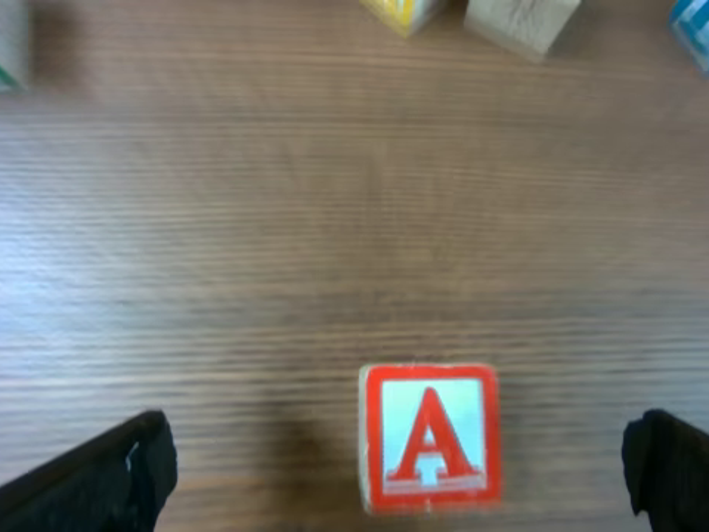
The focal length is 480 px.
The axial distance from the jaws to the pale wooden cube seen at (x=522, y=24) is 0.10 metres.
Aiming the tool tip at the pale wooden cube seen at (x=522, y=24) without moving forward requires 0.04 metres to the right and 0.07 metres up.
